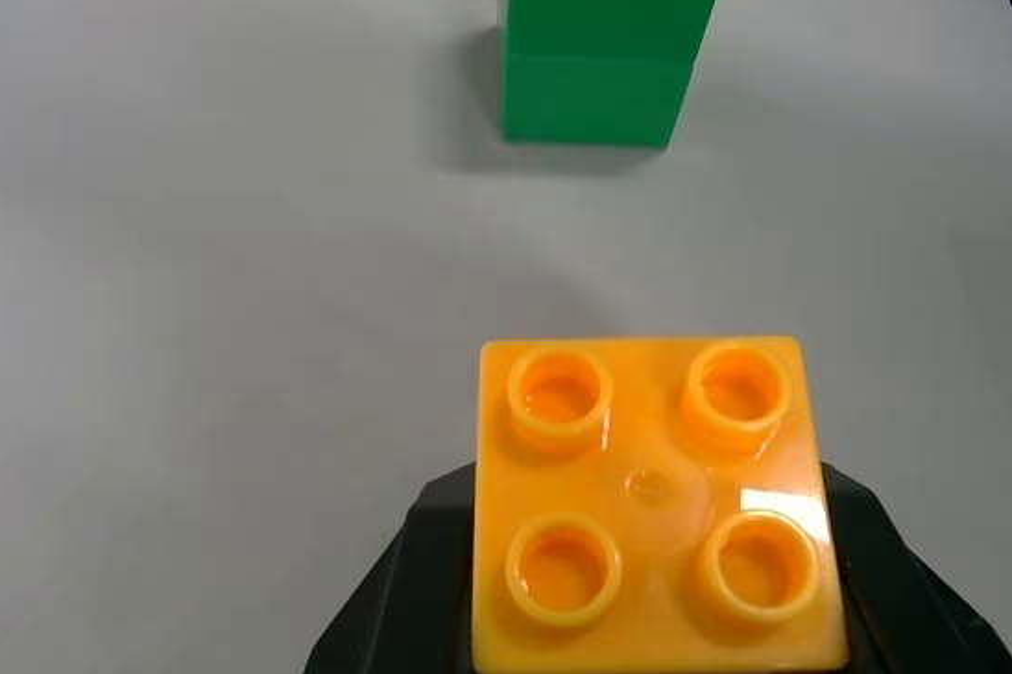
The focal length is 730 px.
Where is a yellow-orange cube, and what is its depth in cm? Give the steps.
Position in the image: (656, 556)
Edge pixels: (475, 518), (826, 513)
Size in the image = √((826 - 475)² + (518 - 513)²) = 351 px
Actual size ≈ 3.4 cm
Depth = focal length × actual size / size in the image = 730 × 3.4 / 351 = 7.1 cm
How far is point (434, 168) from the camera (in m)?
0.13
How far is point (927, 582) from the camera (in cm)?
6.8
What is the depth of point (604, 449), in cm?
7.2
